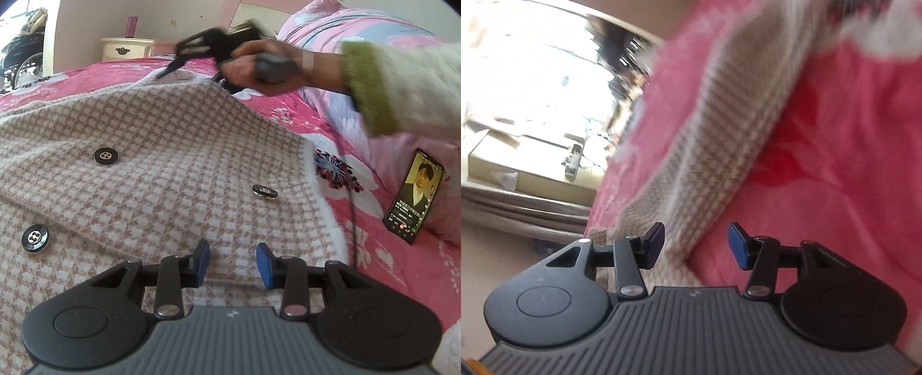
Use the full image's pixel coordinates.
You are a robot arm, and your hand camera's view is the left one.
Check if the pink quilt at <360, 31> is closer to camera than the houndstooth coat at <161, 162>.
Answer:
no
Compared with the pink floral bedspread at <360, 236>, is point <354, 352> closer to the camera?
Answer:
yes
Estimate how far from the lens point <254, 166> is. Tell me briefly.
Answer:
266 mm or so.
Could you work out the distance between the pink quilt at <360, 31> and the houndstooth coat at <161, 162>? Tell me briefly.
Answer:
About 630 mm apart.
